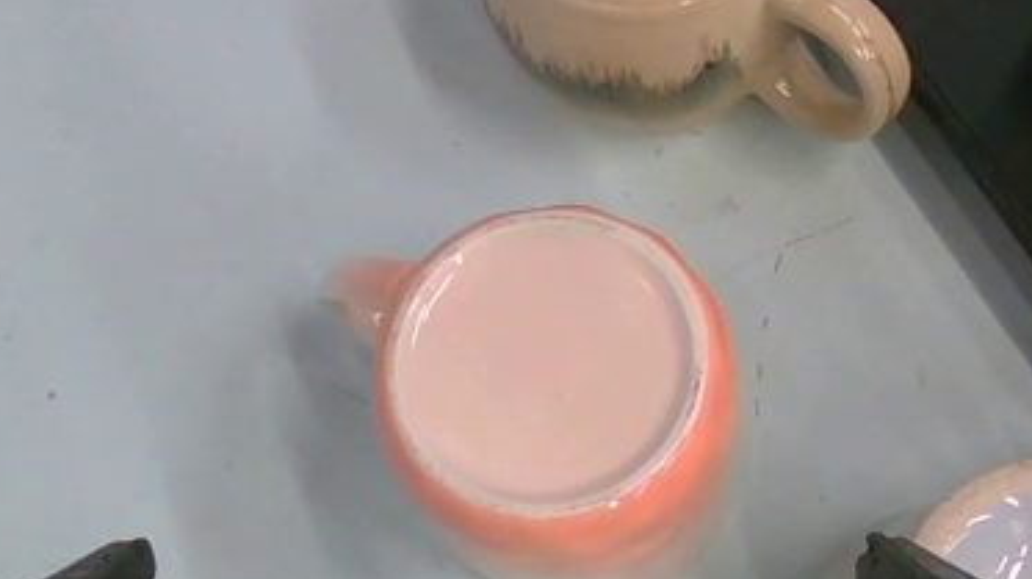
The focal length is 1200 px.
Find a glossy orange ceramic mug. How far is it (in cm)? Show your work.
Position in the image: (554, 389)
Opposite edges: (393, 469), (726, 340)
Size in the image = √((726 - 393)² + (469 - 340)²) = 357 px
Real size ≈ 7.8 cm
Distance from the camera = focal length · real size / size in the image = 1200 · 7.8 / 357 = 26.2 cm
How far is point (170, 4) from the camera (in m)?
0.416
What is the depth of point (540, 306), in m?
0.266
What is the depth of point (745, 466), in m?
0.339
